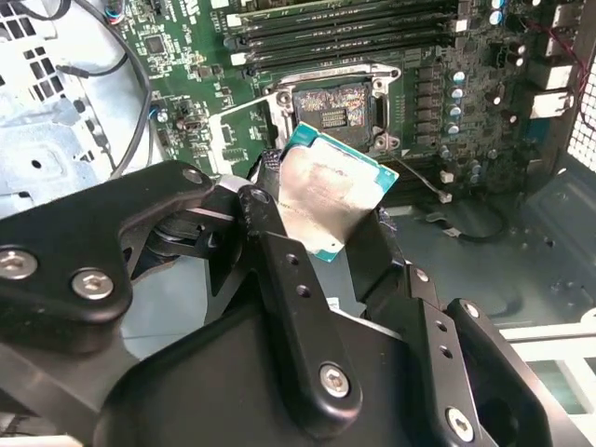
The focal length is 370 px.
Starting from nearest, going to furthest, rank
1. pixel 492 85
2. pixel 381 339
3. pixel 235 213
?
1. pixel 381 339
2. pixel 235 213
3. pixel 492 85

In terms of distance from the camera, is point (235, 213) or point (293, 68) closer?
point (235, 213)

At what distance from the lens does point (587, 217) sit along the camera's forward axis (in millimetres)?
232

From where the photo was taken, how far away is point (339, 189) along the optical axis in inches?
5.67

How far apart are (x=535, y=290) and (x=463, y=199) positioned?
0.368 ft

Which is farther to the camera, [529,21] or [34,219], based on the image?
[529,21]

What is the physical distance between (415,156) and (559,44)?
0.118 meters

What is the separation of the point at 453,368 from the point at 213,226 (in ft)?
0.230

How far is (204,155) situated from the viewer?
312 millimetres

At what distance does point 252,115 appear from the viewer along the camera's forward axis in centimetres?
29.0

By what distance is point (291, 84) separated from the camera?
272 millimetres

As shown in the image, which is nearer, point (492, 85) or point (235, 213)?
point (235, 213)

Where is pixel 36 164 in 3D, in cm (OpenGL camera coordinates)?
(-16.1, 3.6, -22.6)

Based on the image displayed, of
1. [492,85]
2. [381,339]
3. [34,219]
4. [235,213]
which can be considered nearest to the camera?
[34,219]

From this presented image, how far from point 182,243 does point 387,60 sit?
226 millimetres

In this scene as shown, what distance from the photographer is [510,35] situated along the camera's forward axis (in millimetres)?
253

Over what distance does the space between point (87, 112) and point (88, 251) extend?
290 millimetres

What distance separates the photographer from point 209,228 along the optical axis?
106mm

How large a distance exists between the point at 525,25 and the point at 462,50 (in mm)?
39

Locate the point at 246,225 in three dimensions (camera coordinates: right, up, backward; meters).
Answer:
(-0.013, -0.001, -0.099)

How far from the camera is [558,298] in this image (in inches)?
9.01

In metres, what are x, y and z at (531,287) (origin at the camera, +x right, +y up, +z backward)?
(0.156, -0.043, -0.242)

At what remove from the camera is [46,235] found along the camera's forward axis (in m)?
0.065
